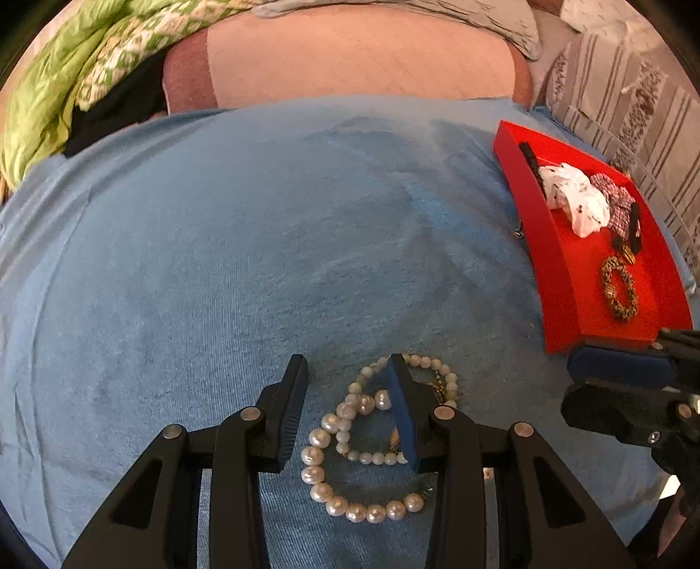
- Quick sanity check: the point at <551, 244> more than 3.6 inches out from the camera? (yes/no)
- yes
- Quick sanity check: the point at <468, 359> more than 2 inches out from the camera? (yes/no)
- yes
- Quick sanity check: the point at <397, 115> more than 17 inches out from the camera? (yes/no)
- no
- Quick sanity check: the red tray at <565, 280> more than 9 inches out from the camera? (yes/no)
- no
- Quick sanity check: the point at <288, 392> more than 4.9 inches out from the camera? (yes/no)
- no
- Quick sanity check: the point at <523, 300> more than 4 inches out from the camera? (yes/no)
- yes
